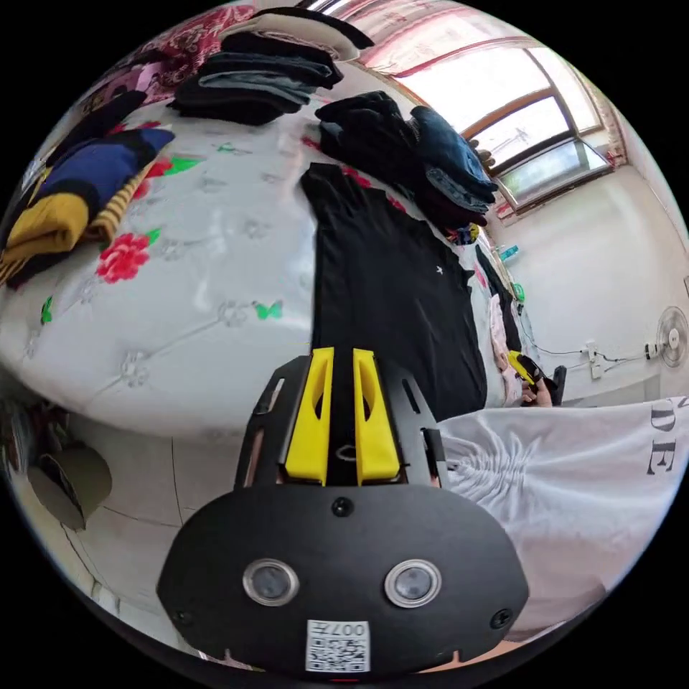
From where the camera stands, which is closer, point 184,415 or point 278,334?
point 184,415

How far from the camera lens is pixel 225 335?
0.176 m

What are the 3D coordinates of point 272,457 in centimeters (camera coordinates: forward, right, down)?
(6.2, -2.6, 3.7)

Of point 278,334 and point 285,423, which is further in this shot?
point 278,334

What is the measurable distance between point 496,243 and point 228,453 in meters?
2.447

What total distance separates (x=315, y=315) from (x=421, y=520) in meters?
0.226

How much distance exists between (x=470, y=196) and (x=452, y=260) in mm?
254

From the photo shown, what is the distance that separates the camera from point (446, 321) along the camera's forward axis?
42.2 cm

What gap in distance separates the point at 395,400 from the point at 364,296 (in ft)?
0.749

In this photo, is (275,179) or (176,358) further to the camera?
(275,179)

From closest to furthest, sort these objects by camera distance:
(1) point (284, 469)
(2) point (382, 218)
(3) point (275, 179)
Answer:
(1) point (284, 469) → (3) point (275, 179) → (2) point (382, 218)

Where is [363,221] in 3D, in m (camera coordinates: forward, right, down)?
(0.335, 0.030, -0.244)

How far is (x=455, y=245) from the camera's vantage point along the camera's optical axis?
2.184 feet

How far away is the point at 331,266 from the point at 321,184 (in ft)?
0.561

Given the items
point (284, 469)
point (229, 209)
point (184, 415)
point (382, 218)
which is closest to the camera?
point (284, 469)

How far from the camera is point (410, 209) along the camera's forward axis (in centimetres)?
51.6

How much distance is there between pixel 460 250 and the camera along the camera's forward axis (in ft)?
2.253

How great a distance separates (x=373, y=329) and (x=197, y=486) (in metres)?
0.281

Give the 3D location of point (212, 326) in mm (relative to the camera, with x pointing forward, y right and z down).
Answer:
(170, -132, -24)

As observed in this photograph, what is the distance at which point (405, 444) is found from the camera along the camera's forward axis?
6.8 centimetres

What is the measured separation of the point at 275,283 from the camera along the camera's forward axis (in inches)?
8.73

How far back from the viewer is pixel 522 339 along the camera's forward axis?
1166mm

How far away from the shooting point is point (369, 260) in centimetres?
31.9
